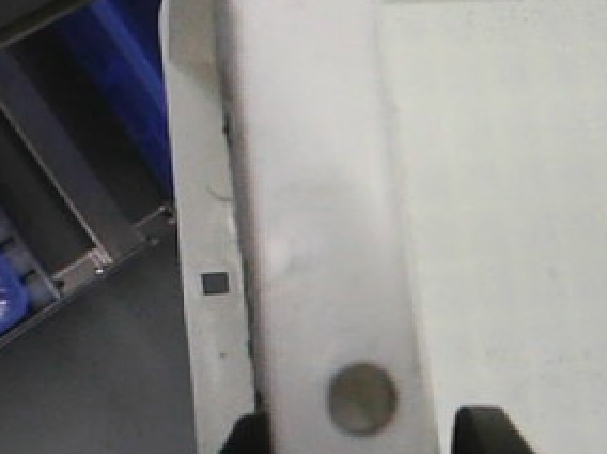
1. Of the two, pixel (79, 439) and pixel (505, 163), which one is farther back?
pixel (79, 439)
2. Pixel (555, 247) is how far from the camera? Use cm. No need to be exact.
32
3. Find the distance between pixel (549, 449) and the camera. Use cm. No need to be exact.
30
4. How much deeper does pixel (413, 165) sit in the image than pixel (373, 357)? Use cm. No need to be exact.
23
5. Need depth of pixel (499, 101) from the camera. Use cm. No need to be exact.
32
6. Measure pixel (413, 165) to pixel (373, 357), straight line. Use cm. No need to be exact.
24
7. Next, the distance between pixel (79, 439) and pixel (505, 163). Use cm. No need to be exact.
92
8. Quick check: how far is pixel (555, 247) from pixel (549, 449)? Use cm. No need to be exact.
7
